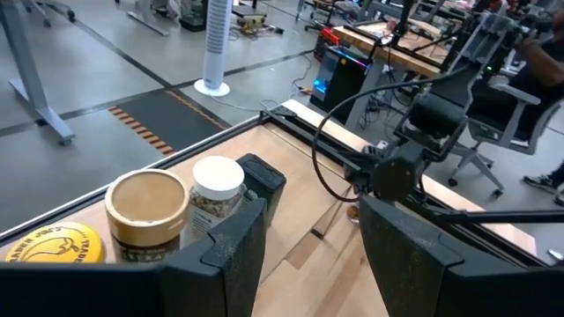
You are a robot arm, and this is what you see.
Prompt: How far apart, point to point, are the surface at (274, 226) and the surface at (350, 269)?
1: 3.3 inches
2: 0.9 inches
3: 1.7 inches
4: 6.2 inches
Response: 4

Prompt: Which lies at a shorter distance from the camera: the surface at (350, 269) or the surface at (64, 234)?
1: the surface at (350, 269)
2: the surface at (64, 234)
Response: 2

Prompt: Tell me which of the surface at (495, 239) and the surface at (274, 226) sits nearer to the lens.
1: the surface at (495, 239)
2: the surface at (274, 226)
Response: 2

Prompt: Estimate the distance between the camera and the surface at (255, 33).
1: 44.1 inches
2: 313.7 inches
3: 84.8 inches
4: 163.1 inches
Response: 4

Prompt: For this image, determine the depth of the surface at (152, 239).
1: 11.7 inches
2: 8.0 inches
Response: 2

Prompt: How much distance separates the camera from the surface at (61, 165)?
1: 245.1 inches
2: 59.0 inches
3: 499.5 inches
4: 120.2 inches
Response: 2

